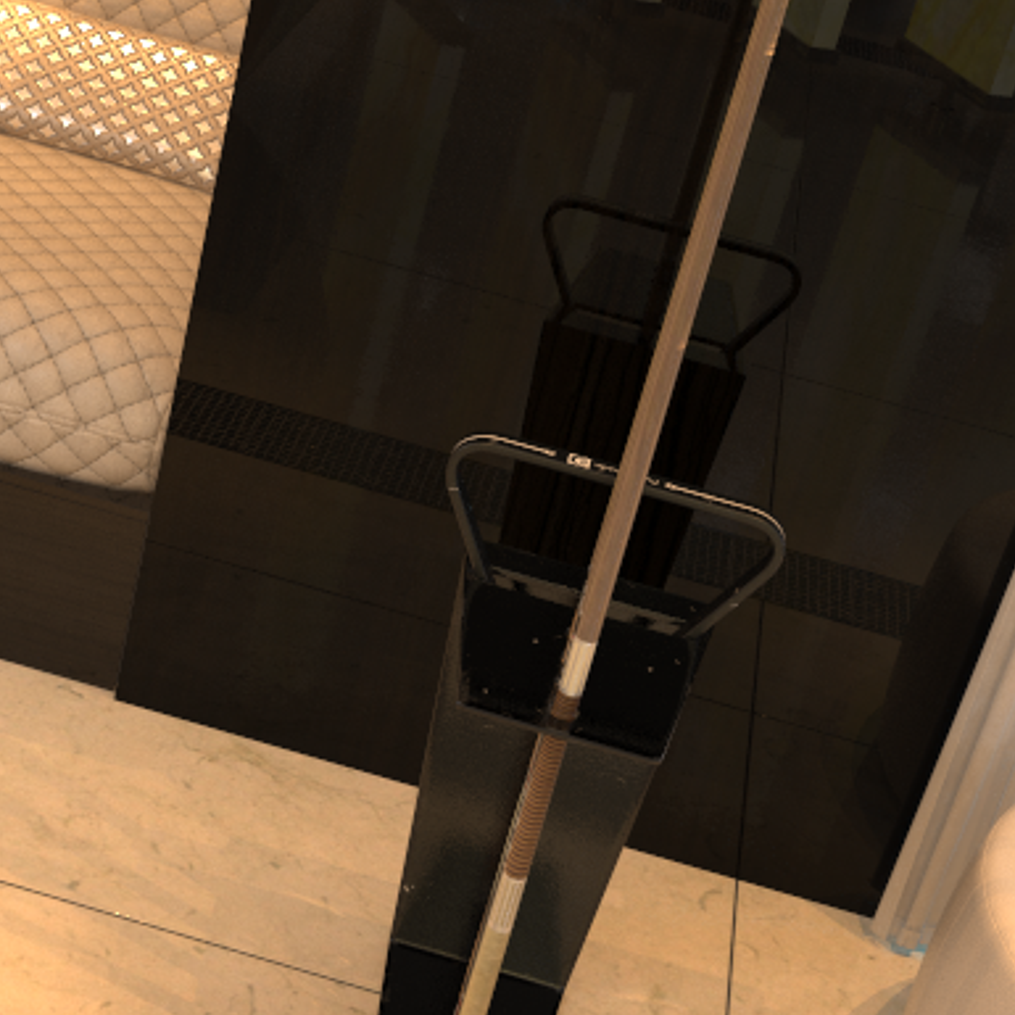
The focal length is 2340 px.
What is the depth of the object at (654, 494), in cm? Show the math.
Edges: (445, 474), (782, 564)
Real span ~ 34.1 cm
Span in pixels = sqrt((782 - 445)**2 + (564 - 474)**2) = 349 px
Depth = focal length * real span / span in pixels = 2340 * 34.1 / 349 = 228.6 cm
